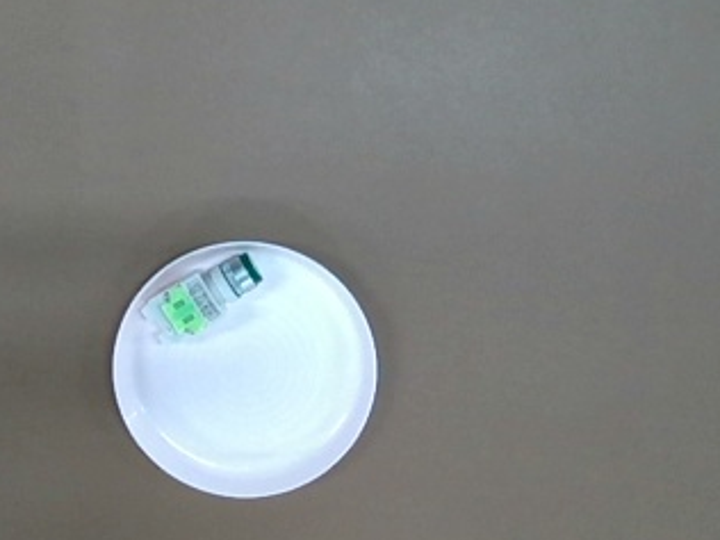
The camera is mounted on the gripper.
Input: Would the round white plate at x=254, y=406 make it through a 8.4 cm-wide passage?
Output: no
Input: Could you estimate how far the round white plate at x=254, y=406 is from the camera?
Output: The distance between the lens and the round white plate at x=254, y=406 is 63 cm.
